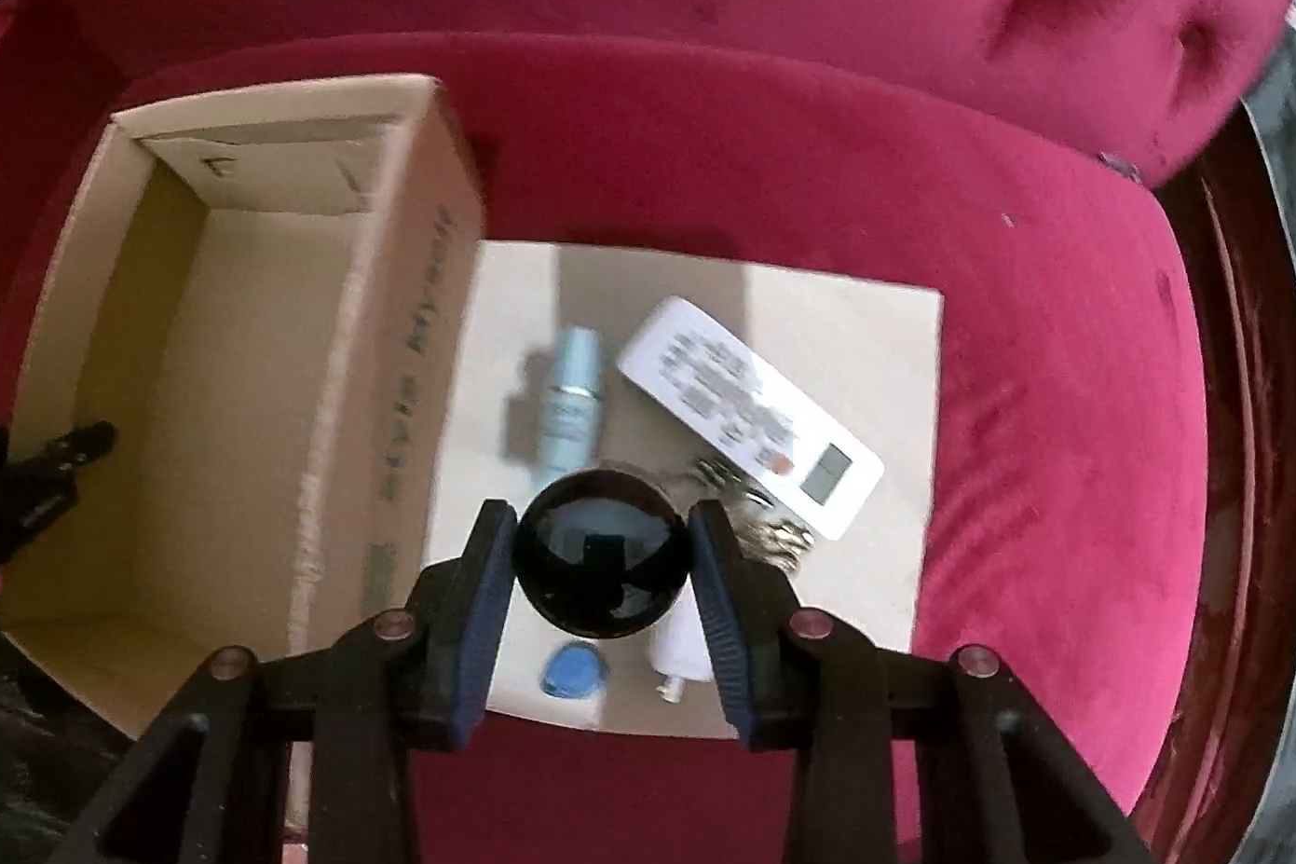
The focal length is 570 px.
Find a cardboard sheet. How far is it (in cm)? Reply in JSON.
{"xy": [848, 319], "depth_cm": 26.9}
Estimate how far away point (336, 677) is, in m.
0.062
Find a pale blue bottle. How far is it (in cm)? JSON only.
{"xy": [573, 398], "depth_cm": 25.2}
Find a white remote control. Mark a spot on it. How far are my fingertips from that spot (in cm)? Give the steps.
Where the fingertips would meet: at (609, 523), depth ≈ 12.9 cm
White remote control: at (750, 417), depth ≈ 24.8 cm
Forward = object depth - fingertip depth = 24.8 - 12.9 = 11.9 cm
Right of the fingertips ≈ 6.3 cm
Down from the fingertips ≈ -1.3 cm
Distance = √(forward² + right² + down²) = √(11.9² + 6.3² + (-1.3)²) = 13.5 cm
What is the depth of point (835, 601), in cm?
24.2
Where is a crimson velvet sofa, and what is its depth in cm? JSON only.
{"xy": [801, 170], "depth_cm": 30.4}
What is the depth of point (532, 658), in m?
0.243
